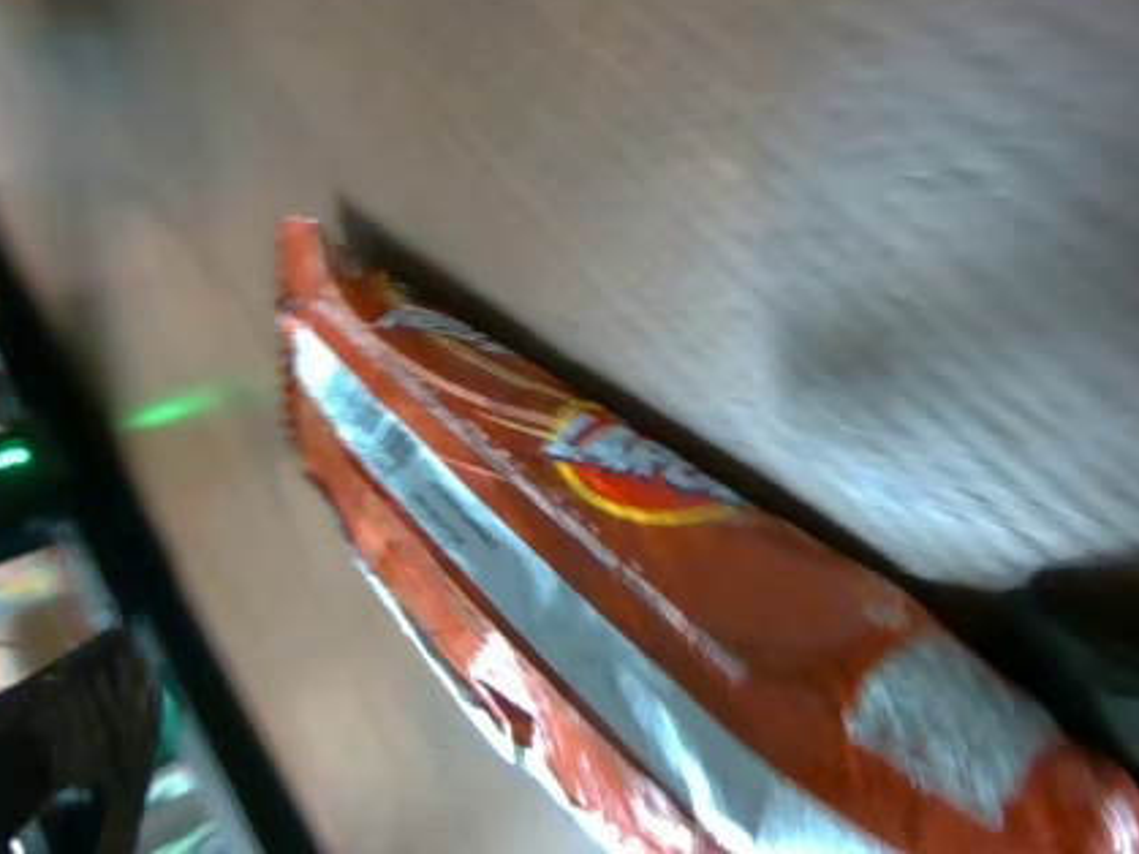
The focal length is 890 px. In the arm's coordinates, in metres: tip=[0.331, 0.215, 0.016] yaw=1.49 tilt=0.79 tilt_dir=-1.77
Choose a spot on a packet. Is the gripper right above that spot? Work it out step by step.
Packet: at (634, 553)
Where the gripper would land: (646, 633)
Gap right in the picture ≈ -0.007 m
Gap up in the picture ≈ 0.004 m
Picture right, in the arm's axes = (cos(yaw), sin(yaw)) = (cos(1.49), sin(1.49)) = (0.081, 0.997)
Picture up, in the arm's axes = (-sin(yaw), cos(yaw)) = (-0.997, 0.081)
Move = gap right × picture right + gap up × picture up = -0.007 × (0.081, 0.997) + 0.004 × (-0.997, 0.081) = (-0.005, -0.007) m
Target = tip + move = (0.331, 0.215) + (-0.005, -0.007) = (0.326, 0.208) m
Length of the move = √((-0.005)² + (-0.007)²) = 0.009 m
Lined up (within 0.02 m)? 0.009 < 0.02, so yes
